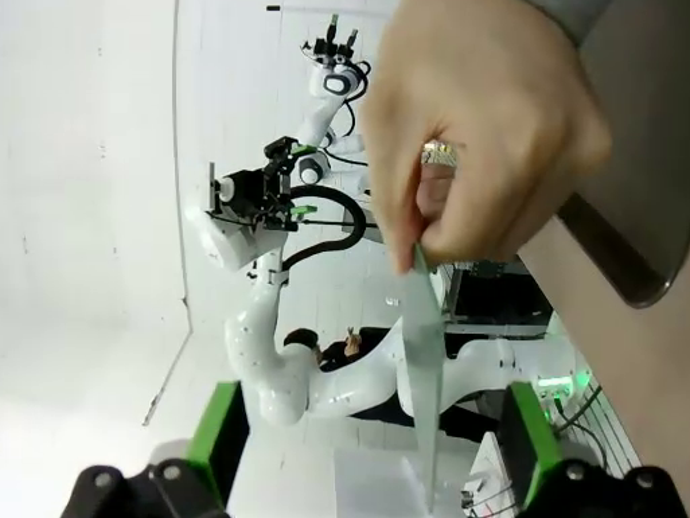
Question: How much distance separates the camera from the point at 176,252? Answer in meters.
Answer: approx. 3.576 meters

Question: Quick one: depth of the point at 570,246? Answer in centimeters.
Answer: approx. 77.2 centimeters

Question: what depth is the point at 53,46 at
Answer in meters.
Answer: approx. 2.781 meters

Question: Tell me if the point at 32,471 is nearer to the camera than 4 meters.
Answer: yep

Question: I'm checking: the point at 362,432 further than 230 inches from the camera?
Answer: nope

